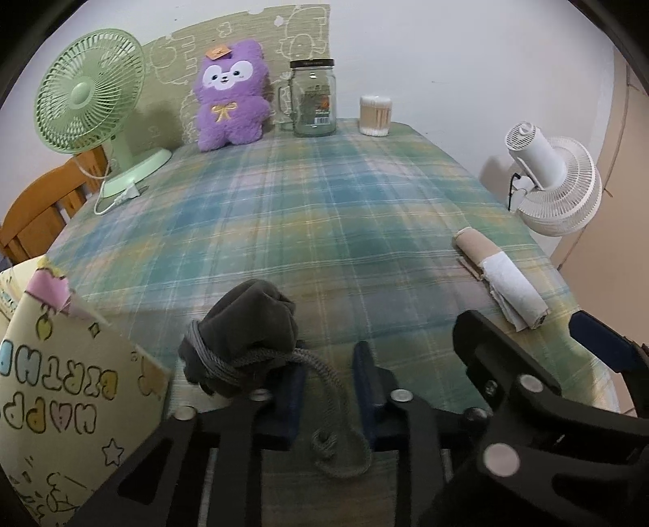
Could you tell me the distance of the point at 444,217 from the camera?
20.6 centimetres

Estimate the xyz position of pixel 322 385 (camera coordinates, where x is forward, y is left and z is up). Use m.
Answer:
(0.116, 0.002, -0.050)

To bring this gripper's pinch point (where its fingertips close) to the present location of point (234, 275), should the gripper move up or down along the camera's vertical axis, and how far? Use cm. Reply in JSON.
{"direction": "up", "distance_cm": 4.0}

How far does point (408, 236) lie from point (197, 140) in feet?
1.638

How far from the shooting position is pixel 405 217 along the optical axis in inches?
8.07

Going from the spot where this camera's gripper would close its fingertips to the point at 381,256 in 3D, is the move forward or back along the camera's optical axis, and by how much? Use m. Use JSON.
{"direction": "forward", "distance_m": 0.042}

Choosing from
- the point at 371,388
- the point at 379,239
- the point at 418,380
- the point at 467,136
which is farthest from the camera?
the point at 467,136

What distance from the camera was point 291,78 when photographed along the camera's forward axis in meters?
0.297

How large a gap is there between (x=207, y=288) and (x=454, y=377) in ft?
0.535

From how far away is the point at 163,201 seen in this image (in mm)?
252

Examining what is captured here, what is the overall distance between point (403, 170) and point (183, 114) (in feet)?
1.507

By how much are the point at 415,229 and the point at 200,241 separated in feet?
0.595

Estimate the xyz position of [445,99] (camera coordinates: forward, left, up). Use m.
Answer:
(0.401, -0.268, 0.417)

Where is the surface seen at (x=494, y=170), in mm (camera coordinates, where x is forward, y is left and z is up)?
(544, -479, 326)

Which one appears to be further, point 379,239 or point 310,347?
point 379,239

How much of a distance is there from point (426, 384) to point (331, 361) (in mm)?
51

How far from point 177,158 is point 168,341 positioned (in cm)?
40.0

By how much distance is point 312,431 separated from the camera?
102 millimetres

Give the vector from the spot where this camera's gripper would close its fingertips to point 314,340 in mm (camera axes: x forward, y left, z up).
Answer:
(2, 6, 4)

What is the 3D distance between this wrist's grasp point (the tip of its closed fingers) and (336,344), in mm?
6

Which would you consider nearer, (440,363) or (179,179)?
(440,363)

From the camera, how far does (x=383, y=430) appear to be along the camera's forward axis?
6.6 cm

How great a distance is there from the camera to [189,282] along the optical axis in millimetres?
163

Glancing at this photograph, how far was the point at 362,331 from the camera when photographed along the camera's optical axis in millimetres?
135

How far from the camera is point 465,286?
6.06 inches

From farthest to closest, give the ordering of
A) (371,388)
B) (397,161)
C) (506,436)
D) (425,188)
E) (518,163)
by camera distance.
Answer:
(518,163) > (397,161) > (425,188) > (371,388) > (506,436)

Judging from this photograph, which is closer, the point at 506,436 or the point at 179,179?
the point at 506,436
